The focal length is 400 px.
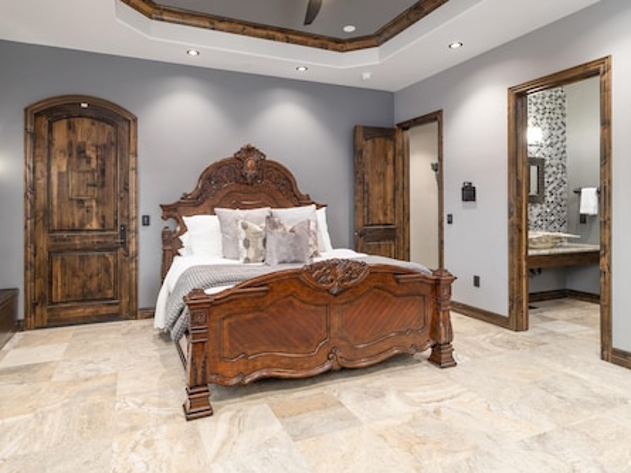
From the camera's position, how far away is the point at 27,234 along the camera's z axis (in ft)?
12.4

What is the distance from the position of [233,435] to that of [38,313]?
115 inches

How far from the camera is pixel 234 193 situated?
4.49 metres

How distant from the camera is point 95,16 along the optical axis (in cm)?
323

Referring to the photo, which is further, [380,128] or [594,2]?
[380,128]

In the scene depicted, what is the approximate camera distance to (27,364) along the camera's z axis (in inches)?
117

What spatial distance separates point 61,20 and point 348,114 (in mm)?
3296

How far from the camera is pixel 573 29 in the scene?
11.1 feet

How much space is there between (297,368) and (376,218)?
3053 mm

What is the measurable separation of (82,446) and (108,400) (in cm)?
50

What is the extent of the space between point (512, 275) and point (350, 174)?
2253 mm

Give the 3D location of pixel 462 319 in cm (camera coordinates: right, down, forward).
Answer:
(159, 89, 446)

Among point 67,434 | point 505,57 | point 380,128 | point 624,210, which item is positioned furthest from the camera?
point 380,128

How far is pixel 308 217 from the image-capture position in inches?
165

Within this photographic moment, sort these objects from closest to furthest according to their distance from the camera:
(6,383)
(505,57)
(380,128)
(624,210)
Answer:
1. (6,383)
2. (624,210)
3. (505,57)
4. (380,128)

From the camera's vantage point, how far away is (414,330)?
10.0ft

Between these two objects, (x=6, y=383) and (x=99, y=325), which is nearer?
(x=6, y=383)

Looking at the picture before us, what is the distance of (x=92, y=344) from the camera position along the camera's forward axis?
11.3 feet

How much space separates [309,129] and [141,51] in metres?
2.10

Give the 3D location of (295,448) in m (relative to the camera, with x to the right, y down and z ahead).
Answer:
(-0.10, 1.05, 2.00)

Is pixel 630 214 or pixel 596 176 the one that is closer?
pixel 630 214

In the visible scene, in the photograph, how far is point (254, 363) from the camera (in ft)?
8.09

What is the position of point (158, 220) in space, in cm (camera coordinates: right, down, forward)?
(-174, -18, 428)
